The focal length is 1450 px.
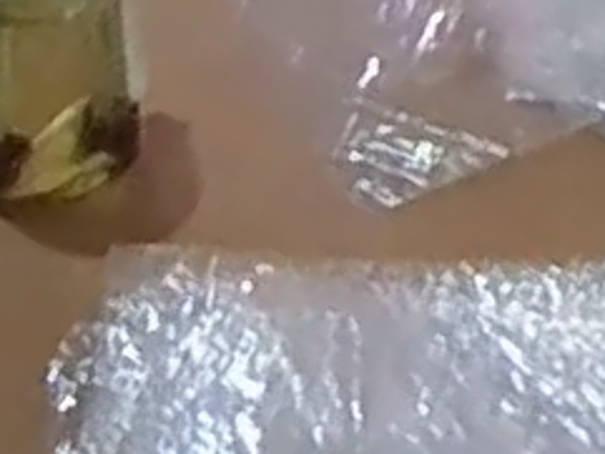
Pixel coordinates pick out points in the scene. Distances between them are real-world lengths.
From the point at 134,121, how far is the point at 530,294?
0.801 feet

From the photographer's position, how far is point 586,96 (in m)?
0.89

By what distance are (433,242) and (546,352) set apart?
0.361ft

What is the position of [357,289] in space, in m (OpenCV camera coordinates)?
(0.028, 0.032, 0.758)

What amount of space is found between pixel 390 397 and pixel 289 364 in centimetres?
5.1

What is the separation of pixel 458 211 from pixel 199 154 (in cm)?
15.5

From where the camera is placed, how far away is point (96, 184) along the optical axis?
2.740 feet

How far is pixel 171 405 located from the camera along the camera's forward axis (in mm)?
701

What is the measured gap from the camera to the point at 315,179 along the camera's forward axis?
2.782 feet

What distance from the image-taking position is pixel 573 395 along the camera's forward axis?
28.42 inches

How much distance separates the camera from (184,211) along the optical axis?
0.83m

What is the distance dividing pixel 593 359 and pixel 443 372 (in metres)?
0.07

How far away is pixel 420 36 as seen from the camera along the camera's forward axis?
93.1cm

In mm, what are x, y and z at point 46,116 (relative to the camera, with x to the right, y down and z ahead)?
(-145, -62, 812)

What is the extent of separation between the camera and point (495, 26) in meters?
0.94

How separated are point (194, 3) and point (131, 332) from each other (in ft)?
1.01

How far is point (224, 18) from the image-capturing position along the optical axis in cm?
94.0

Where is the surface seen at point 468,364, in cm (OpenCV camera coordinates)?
(8.2, 6.8, 73.4)
